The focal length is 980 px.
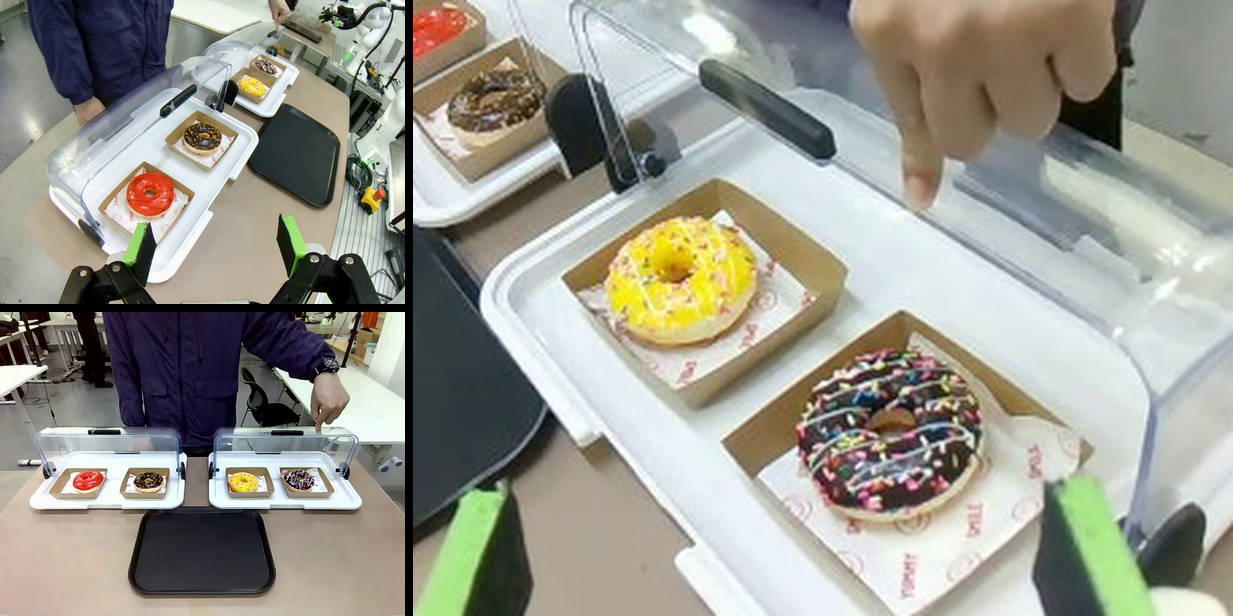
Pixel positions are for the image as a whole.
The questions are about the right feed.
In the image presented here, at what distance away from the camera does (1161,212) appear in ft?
1.231

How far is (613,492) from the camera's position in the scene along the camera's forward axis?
526mm

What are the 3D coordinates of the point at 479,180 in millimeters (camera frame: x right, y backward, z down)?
(-275, -738, -100)

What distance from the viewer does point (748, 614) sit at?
1.437 ft

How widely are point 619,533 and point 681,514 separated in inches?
1.46

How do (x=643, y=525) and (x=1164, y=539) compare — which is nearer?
(x=1164, y=539)

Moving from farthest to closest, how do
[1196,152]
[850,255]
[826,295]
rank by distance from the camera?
[1196,152] > [850,255] > [826,295]

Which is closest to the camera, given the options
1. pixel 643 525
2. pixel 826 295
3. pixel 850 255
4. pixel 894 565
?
pixel 894 565

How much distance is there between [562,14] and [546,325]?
8.67 inches

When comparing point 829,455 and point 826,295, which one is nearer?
point 829,455

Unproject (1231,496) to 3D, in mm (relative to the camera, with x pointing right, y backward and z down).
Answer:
(194, -431, 92)

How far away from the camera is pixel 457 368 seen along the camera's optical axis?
24.06 inches

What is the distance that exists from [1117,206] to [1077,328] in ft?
0.588

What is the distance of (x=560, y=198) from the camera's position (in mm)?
715

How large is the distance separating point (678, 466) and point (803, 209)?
0.210 m

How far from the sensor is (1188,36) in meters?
1.989

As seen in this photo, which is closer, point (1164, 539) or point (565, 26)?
point (1164, 539)

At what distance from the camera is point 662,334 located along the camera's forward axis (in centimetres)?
56.4

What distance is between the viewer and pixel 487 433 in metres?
0.570

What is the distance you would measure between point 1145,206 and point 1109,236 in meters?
0.024

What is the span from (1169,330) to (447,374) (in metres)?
0.463

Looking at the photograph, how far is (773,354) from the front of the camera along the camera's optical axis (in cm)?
57.1

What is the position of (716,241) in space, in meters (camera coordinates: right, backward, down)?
(-0.066, -0.596, -0.040)
